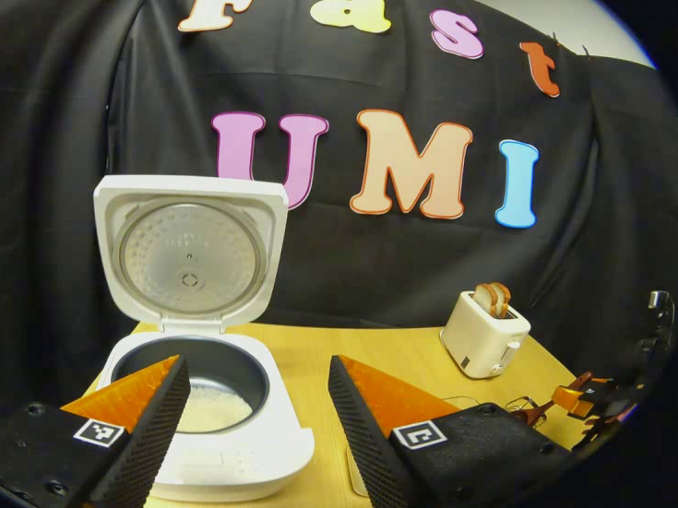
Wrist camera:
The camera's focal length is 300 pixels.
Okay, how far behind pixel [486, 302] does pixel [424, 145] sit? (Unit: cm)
11.5 centimeters

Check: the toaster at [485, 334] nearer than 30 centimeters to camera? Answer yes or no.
no

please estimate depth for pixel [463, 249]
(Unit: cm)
77.4 centimeters

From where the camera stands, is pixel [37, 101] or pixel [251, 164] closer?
pixel [37, 101]

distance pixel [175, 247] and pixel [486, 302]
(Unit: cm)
58.2 centimeters

